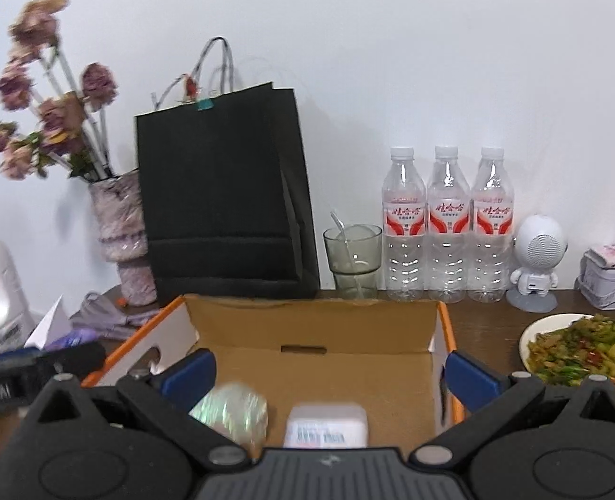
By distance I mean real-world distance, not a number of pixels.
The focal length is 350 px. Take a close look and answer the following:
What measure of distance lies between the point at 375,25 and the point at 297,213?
306mm

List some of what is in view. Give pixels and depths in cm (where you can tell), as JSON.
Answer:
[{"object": "shiny iridescent wad", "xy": [231, 413], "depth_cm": 26.9}, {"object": "white labelled packet", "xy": [328, 425], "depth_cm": 24.6}, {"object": "glass", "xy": [354, 254]}]

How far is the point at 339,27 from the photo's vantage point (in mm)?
452

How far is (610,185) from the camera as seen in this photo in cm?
39.7

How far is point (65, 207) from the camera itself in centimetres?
75.0

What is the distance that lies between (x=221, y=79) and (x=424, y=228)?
1.333 feet

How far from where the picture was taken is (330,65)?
47.7cm

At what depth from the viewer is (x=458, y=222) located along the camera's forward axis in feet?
1.463

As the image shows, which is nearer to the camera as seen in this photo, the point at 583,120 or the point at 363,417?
the point at 363,417

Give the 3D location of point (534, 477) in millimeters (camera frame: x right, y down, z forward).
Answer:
(37, 38, 40)

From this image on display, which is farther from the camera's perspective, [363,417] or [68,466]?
[363,417]

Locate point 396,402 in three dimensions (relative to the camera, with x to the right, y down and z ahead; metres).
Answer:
(0.088, 0.151, 0.318)

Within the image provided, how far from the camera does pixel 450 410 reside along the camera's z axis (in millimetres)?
232

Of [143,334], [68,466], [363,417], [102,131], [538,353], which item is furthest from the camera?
[102,131]

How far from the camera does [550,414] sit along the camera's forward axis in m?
0.068

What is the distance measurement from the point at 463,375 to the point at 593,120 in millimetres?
522

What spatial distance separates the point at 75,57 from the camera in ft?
1.935

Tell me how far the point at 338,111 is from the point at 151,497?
20.65 inches
